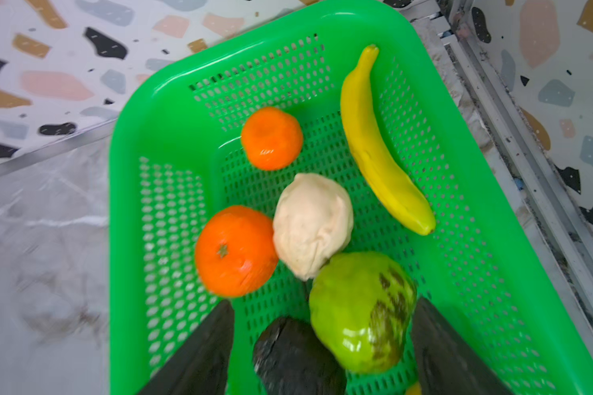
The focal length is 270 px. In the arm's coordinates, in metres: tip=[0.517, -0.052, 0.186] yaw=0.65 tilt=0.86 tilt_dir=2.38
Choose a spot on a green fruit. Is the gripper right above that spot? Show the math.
Green fruit: at (362, 299)
Going straight down, the gripper lands at: (348, 296)
Offset right in the image ≈ 0.009 m
Offset up in the image ≈ -0.002 m
Image right, in the arm's axes = (cos(yaw), sin(yaw)) = (cos(0.65), sin(0.65)) = (0.796, 0.605)
Image up, in the arm's axes = (-sin(yaw), cos(yaw)) = (-0.605, 0.796)
Move = offset right × image right + offset up × image up = 0.009 × (0.796, 0.605) + (-0.002) × (-0.605, 0.796) = (0.008, 0.004) m
Target = tip + move = (0.517, -0.052) + (0.008, 0.004) = (0.525, -0.048) m
Distance to move = √(0.008² + 0.004²) = 0.009 m
Lined up (within 0.02 m)? 0.009 < 0.02, so yes
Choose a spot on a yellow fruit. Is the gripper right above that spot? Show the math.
Yellow fruit: at (394, 189)
Going straight down, the gripper lands at: (348, 296)
Offset right in the image ≈ 0.038 m
Offset up in the image ≈ 0.078 m
Image right, in the arm's axes = (cos(yaw), sin(yaw)) = (cos(0.65), sin(0.65)) = (0.796, 0.605)
Image up, in the arm's axes = (-sin(yaw), cos(yaw)) = (-0.605, 0.796)
Move = offset right × image right + offset up × image up = 0.038 × (0.796, 0.605) + 0.078 × (-0.605, 0.796) = (-0.017, 0.085) m
Target = tip + move = (0.517, -0.052) + (-0.017, 0.085) = (0.500, 0.033) m
Distance to move = √((-0.017)² + 0.085²) = 0.087 m
Lined up (within 0.02 m)? 0.087 ≥ 0.02, so no
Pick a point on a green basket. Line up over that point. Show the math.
Green basket: at (182, 171)
Going straight down, the gripper lands at: (348, 296)
Offset right in the image ≈ -0.167 m
Offset up in the image ≈ 0.101 m
Image right, in the arm's axes = (cos(yaw), sin(yaw)) = (cos(0.65), sin(0.65)) = (0.796, 0.605)
Image up, in the arm's axes = (-sin(yaw), cos(yaw)) = (-0.605, 0.796)
Move = offset right × image right + offset up × image up = -0.167 × (0.796, 0.605) + 0.101 × (-0.605, 0.796) = (-0.194, -0.021) m
Target = tip + move = (0.517, -0.052) + (-0.194, -0.021) = (0.323, -0.073) m
Distance to move = √((-0.194)² + (-0.021)²) = 0.195 m
Lined up before moving (within 0.02 m)? 0.195 ≥ 0.02, so no
